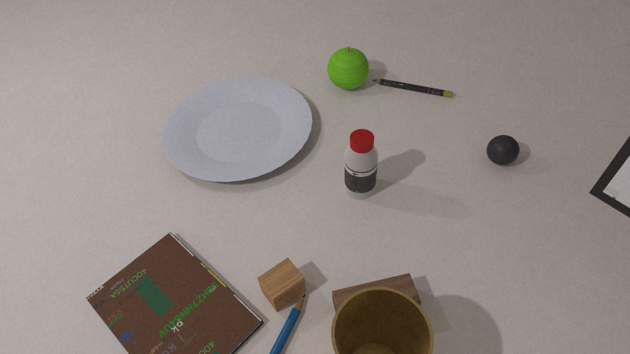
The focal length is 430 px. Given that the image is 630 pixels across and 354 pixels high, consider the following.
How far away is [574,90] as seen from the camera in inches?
27.97

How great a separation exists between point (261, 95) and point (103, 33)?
1.404ft

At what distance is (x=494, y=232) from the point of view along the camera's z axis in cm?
54.8

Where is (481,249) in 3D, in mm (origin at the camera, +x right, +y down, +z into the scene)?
(206, 90, 533)

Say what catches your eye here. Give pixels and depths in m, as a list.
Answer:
- ball [503, 149]: 0.588 m
- book [173, 305]: 0.497 m
- pencil [414, 88]: 0.725 m
- block [282, 284]: 0.478 m

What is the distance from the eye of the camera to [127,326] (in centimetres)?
48.3

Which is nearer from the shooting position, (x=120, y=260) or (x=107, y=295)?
(x=107, y=295)

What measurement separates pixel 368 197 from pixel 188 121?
32.1cm

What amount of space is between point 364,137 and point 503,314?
0.256 meters

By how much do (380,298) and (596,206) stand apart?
35.6 centimetres

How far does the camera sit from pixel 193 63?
819 mm

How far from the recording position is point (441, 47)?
80.8cm

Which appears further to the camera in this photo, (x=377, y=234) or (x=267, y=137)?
(x=267, y=137)

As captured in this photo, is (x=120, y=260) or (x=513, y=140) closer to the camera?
(x=120, y=260)

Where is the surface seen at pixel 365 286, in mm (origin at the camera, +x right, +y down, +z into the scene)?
(56, 122, 479)

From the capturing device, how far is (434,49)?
80.5 centimetres

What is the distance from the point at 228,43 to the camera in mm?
855

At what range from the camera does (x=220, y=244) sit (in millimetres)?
558
